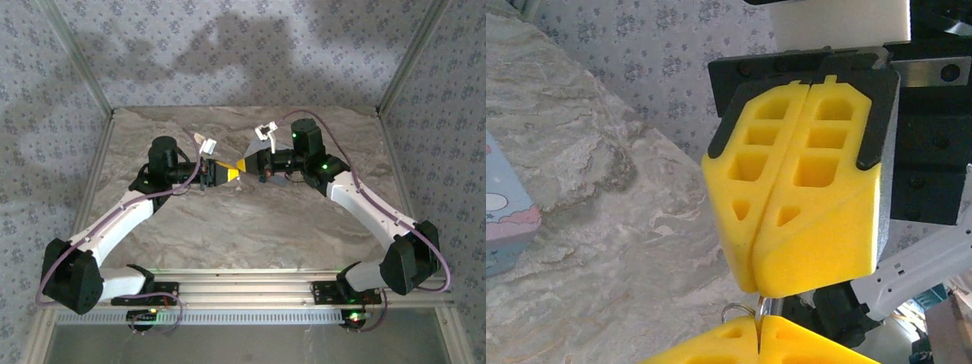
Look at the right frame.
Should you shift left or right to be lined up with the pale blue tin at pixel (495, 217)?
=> left
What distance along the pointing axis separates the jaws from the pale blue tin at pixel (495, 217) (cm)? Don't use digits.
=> eighteen centimetres
